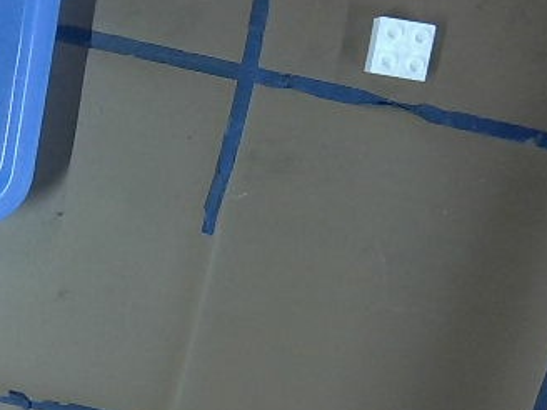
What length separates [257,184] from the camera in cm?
47.8

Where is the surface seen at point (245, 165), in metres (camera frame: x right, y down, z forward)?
(-0.017, -0.024, 0.475)

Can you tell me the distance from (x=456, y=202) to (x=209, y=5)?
0.631 ft

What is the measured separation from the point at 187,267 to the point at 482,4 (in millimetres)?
237

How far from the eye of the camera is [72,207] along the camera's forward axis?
0.473 meters

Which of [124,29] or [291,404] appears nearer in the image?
[124,29]

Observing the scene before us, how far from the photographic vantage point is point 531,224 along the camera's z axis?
0.495 m

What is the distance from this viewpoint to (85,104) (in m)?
0.461

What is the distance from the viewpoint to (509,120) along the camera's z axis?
480 millimetres

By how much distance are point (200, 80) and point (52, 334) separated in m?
0.188

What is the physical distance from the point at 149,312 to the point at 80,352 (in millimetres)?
52

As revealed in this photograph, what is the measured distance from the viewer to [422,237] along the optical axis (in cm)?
49.2

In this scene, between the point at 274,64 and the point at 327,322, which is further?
the point at 327,322

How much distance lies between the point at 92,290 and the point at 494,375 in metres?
0.265

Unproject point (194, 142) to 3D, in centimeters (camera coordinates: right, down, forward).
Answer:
(-4.8, -3.8, 47.0)

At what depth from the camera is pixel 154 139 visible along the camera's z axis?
18.42 inches

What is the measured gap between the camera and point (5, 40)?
450 mm

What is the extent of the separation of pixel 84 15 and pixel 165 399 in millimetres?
248

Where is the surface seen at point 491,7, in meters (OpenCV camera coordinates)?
(0.127, -0.116, 0.465)

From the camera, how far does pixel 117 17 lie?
0.451 m
